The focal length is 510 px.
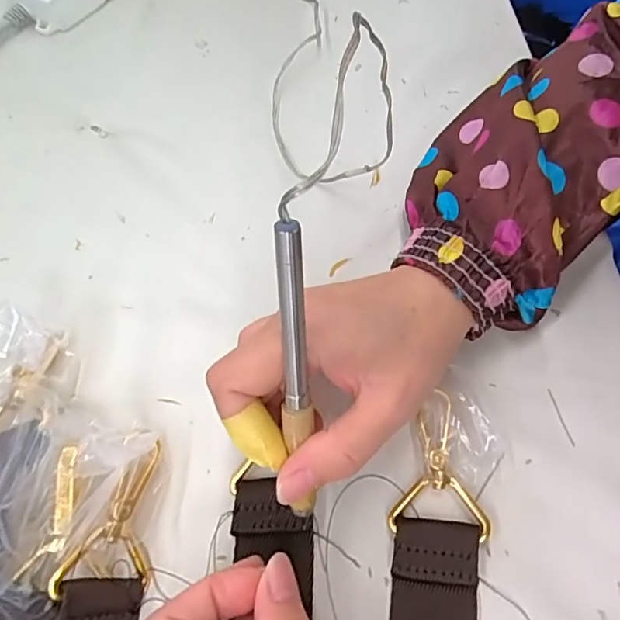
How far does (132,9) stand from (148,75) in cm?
9.2

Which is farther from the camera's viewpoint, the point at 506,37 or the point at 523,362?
the point at 506,37

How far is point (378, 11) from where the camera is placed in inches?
14.93

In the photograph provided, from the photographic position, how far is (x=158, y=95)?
15.01 inches

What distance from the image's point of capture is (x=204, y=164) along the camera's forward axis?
34.5cm

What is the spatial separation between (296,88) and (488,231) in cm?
19.7

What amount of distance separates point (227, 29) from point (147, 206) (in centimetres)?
17.5

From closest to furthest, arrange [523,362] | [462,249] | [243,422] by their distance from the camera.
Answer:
[243,422] < [462,249] < [523,362]

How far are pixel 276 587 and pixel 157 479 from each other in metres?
0.079

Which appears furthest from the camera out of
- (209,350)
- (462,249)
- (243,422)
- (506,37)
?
(506,37)

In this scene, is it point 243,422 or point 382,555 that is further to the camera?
point 382,555

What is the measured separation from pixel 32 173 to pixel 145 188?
0.083 m

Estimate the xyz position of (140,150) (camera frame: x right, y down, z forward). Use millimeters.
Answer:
(-115, -111, 356)

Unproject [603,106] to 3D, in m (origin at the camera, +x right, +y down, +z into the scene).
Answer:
(0.148, -0.102, 0.230)

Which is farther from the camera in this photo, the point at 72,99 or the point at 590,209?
the point at 72,99

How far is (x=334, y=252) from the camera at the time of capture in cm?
30.3

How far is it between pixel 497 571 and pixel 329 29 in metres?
0.370

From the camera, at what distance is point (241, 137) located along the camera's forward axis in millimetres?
350

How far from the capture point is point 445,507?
0.243 m

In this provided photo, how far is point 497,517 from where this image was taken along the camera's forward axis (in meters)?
0.238

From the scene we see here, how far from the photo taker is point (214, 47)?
392mm

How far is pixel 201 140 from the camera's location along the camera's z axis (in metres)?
0.354

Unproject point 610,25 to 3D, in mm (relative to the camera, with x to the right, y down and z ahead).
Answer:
(162, -153, 238)
